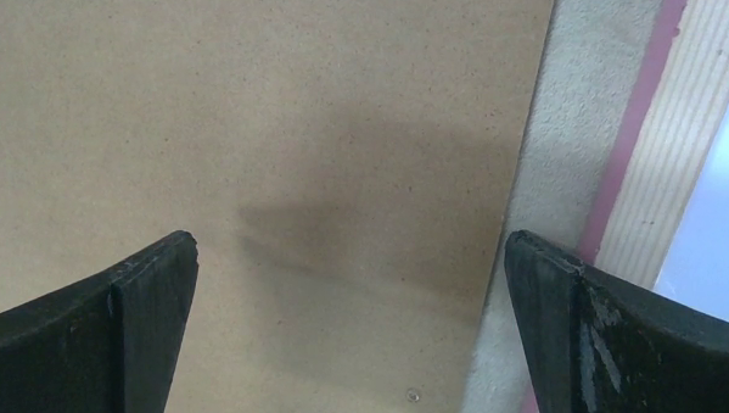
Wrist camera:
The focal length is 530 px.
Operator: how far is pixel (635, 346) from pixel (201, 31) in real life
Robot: Roughly 14.0 centimeters in a straight line.
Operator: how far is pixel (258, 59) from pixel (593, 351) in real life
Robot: Roughly 11.7 centimeters in a straight line.
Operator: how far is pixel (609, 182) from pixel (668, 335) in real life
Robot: Roughly 7.1 centimeters in a straight line.
